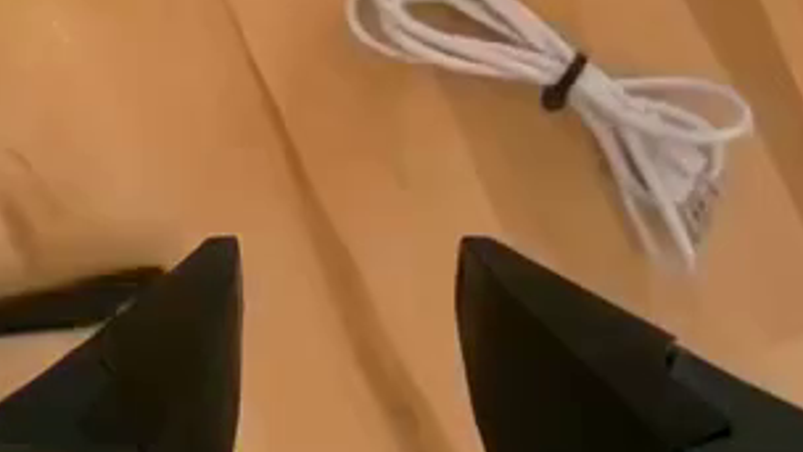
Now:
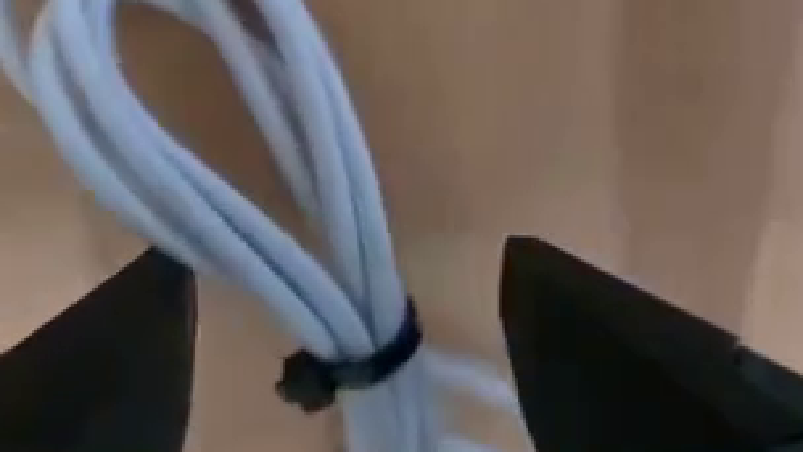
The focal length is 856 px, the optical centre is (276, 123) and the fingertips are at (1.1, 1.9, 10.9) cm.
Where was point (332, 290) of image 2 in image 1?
[536, 56]
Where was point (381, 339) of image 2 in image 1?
[568, 63]
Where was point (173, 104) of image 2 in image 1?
[441, 23]
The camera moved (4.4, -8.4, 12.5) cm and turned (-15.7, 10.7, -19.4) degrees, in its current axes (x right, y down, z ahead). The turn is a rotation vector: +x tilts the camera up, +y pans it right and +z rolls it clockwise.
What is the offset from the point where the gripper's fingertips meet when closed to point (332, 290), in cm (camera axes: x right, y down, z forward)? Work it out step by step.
Match in image 1: (536, 56)
Lens distortion: small
Corrected for the turn = (536, 56) rotated by (15.7, -10.7, 19.4) degrees = (426, -113)
Disparity in y = -113 - 290 = -403 px
Pixels from centre = -113 - 123 = -236 px
Depth = (focal length · move down - pixels from centre · move ahead) / disparity = (856 · (-8.4) - (-236) · 12.5) / (-403) = (-7190.4 - (-2950)) / (-403) = -4240.4 / (-403) = 10.5 cm
Right of the camera = (x - centre x) · depth / focal length = (332 - 276) · 10.5 / 856 = 0.7 cm
Down from the camera = (y - centre y) · depth / focal length = (290 - 123) · 10.5 / 856 = 2.0 cm
From the fingertips = (right, down, depth) - fingertips = (0.7, 2.0, 10.5) - (1.1, 1.9, 10.9) = (-0.4, 0.1, -0.4) cm
Between the fingers? yes
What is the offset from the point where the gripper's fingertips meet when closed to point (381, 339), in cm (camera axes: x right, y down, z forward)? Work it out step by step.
Match in image 1: (568, 63)
Lens distortion: small
Corrected for the turn = (568, 63) rotated by (15.7, -10.7, 19.4) degrees = (452, -95)
Disparity in y = -95 - 339 = -434 px
Pixels from centre = -95 - 123 = -218 px
Depth = (focal length · move down - pixels from centre · move ahead) / disparity = (856 · (-8.4) - (-218) · 12.5) / (-434) = (-7190.4 - (-2725)) / (-434) = -4465.4 / (-434) = 10.3 cm
Right of the camera = (x - centre x) · depth / focal length = (381 - 276) · 10.3 / 856 = 1.3 cm
Down from the camera = (y - centre y) · depth / focal length = (339 - 123) · 10.3 / 856 = 2.6 cm
From the fingertips = (right, down, depth) - fingertips = (1.3, 2.6, 10.3) - (1.1, 1.9, 10.9) = (0.2, 0.7, -0.6) cm
Between the fingers? yes
